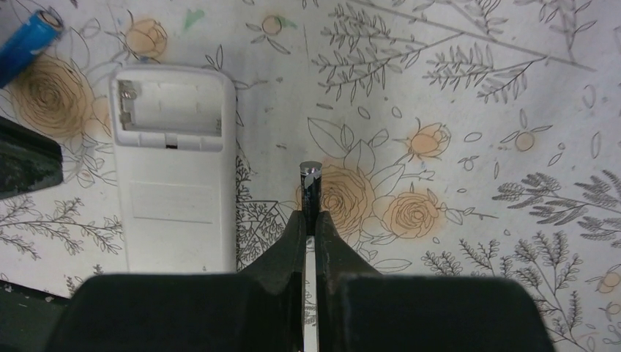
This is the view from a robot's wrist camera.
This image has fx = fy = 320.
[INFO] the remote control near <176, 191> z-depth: 14.5 cm
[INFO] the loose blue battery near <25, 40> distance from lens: 13.5 cm
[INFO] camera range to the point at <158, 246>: 15.3 cm
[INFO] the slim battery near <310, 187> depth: 13.6 cm
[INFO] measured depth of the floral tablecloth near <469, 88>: 14.7 cm
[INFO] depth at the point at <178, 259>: 15.5 cm
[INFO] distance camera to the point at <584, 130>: 15.1 cm
